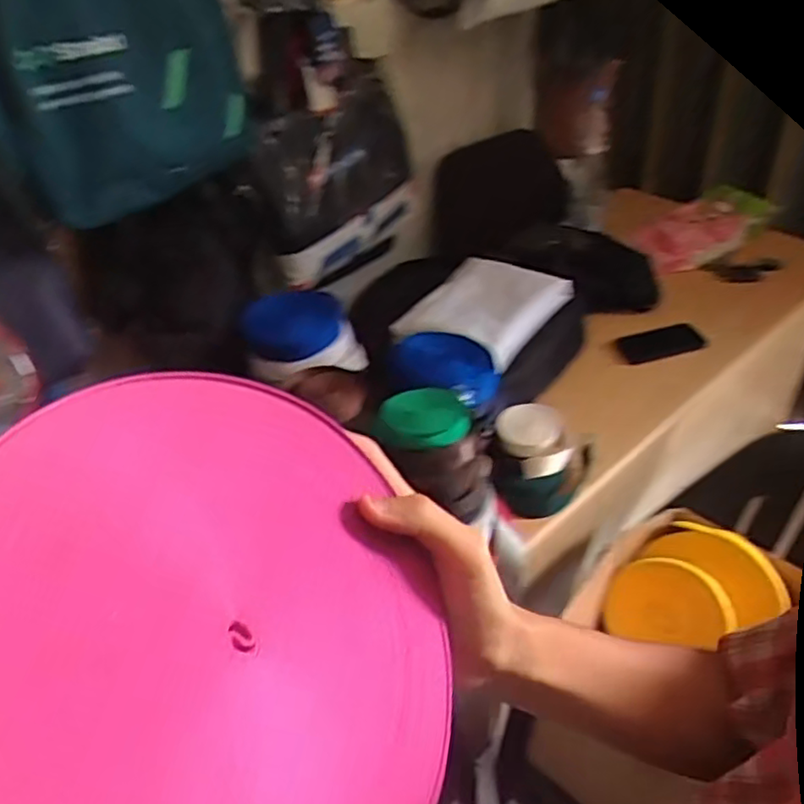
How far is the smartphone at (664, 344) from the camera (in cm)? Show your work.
Edge pixels: (617, 355), (702, 334)
Real size parallel to the image plane ~ 16.6 cm
Size in pixels = sqrt((702 - 617)**2 + (355 - 334)**2) = 88 px
Focal length ~ 670 px
Distance = focal length * real size / size in pixels = 670 * 16.6 / 88 = 126.4 cm
